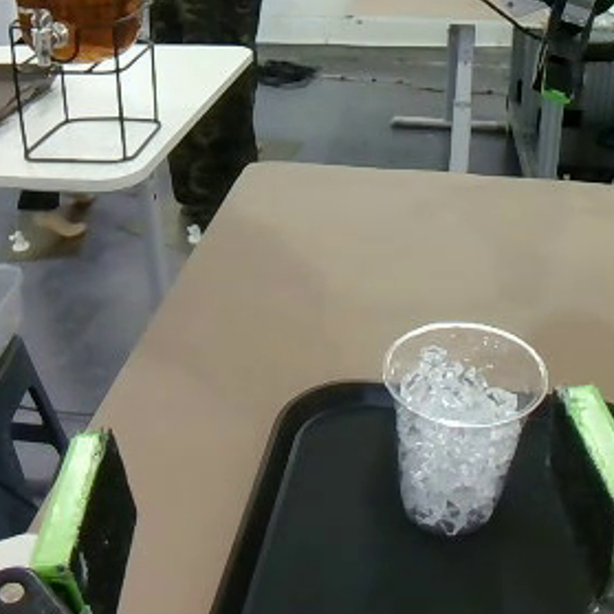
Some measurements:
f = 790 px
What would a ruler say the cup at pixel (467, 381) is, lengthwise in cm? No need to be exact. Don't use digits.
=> twelve centimetres
